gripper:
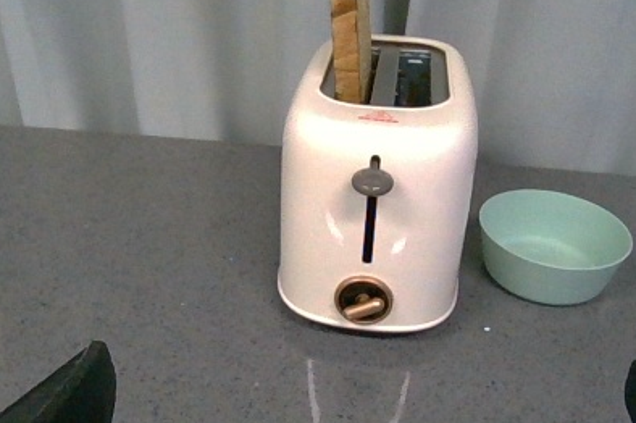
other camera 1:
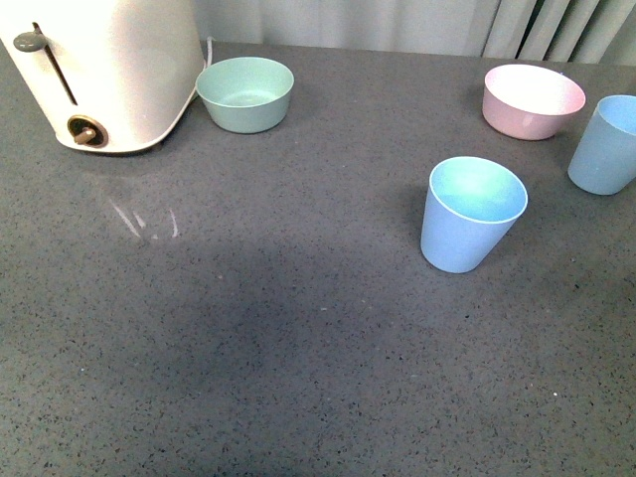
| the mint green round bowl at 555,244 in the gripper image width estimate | 12 centimetres. |
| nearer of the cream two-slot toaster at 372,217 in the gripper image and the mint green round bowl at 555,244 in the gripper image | The cream two-slot toaster. |
